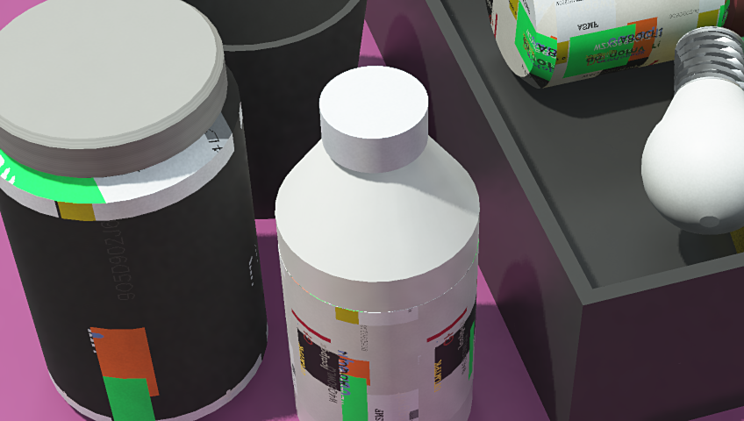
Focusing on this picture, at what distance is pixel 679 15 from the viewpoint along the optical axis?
1.830ft

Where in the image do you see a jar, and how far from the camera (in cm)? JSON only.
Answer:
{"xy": [131, 206], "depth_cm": 40.8}

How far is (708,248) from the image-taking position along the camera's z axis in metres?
0.536

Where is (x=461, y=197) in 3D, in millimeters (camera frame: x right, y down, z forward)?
(26, -4, 420)

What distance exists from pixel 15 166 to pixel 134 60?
0.045 meters

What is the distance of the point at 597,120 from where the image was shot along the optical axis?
58.5 centimetres

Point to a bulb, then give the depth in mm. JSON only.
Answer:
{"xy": [701, 137], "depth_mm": 480}

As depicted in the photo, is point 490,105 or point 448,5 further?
point 448,5

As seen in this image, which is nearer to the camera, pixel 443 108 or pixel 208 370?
pixel 208 370

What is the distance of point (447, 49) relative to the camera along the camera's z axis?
1.675 ft

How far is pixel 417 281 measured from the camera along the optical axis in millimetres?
412

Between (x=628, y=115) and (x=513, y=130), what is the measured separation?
4.7cm

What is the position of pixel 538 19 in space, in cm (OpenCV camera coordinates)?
(6.3, -7.2, 54.8)

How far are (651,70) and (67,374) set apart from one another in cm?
27.6

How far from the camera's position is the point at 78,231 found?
414 millimetres

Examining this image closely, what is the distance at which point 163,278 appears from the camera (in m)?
0.432

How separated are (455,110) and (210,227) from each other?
0.407 ft

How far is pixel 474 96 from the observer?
49.0 cm

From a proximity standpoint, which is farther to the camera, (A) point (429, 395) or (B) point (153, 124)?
(A) point (429, 395)
